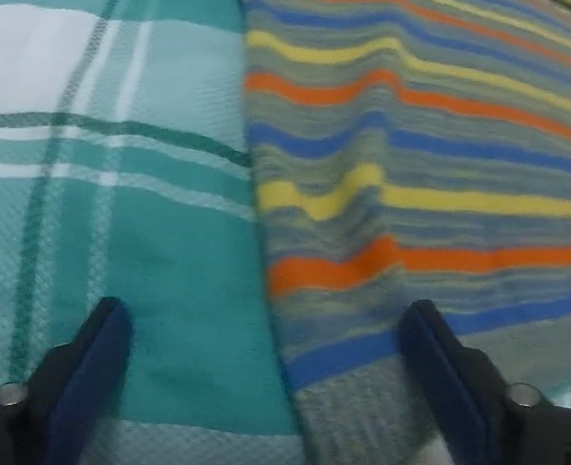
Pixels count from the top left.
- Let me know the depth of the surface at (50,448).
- 2.6 inches
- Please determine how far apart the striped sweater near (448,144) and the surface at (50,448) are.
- 6.9 inches
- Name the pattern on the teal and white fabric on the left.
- plaid or checked
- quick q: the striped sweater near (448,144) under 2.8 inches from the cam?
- no
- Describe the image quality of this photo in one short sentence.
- The image is somewhat soft and blurry, especially around the gripper's fingers.
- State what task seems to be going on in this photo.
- The gripper seems to be handling or folding a piece of fabric.
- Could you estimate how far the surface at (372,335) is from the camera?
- 5.0 inches
